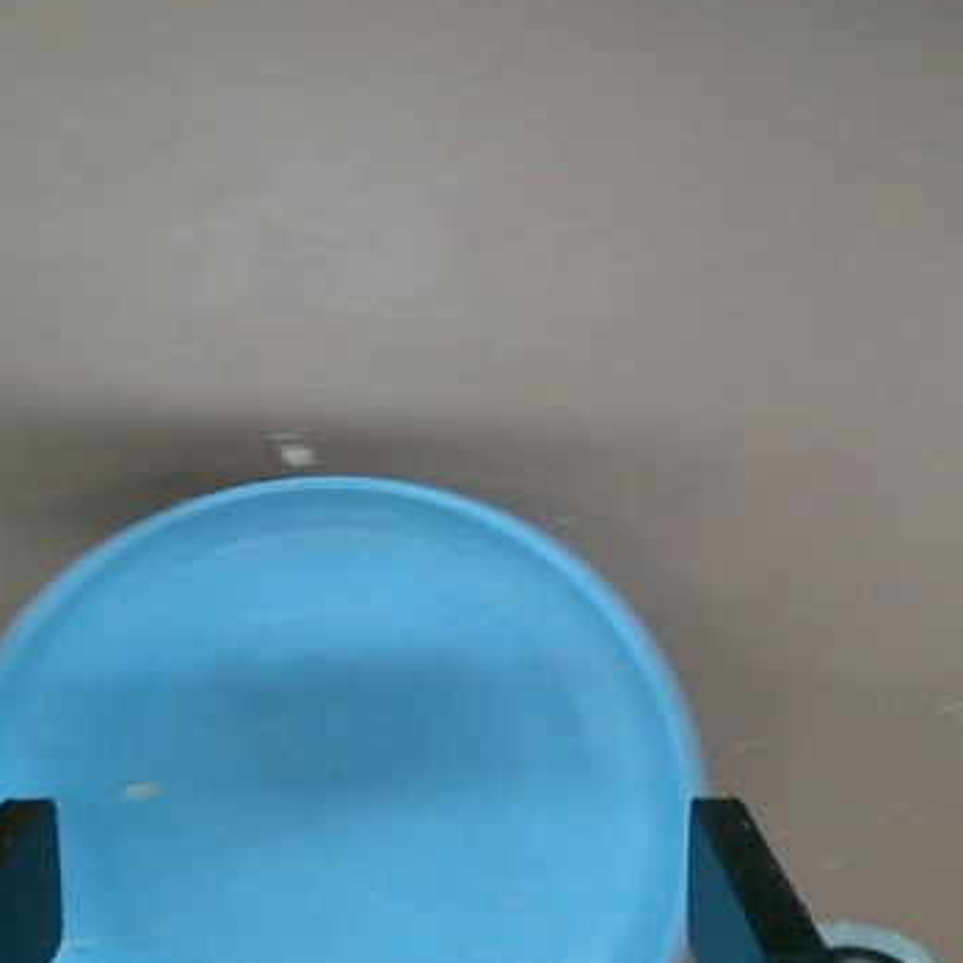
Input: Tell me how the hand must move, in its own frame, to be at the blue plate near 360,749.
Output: Left: 1.4 centimeters, then down: 4.2 centimeters, then forward: 13.1 centimeters
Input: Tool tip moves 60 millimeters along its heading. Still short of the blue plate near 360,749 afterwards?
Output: Yes
